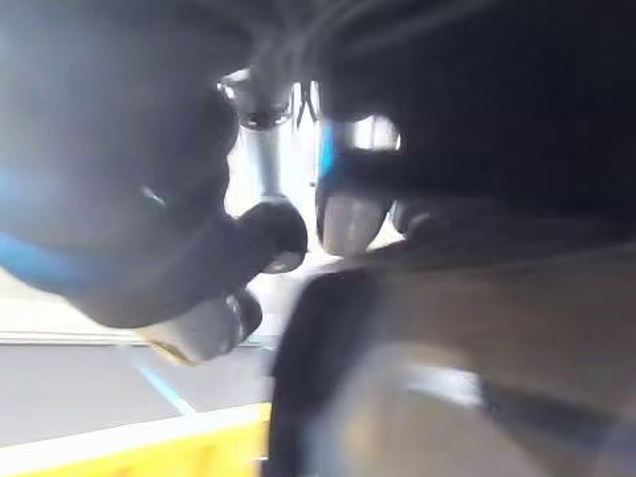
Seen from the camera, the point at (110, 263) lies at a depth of 6.0 centimeters.
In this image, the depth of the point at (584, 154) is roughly 7.9 centimeters.
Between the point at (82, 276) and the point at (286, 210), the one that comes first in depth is the point at (82, 276).
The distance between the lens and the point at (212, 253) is 7.1 centimeters.
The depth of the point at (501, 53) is 6.7 centimeters.
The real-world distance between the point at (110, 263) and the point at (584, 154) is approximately 8.8 centimeters.
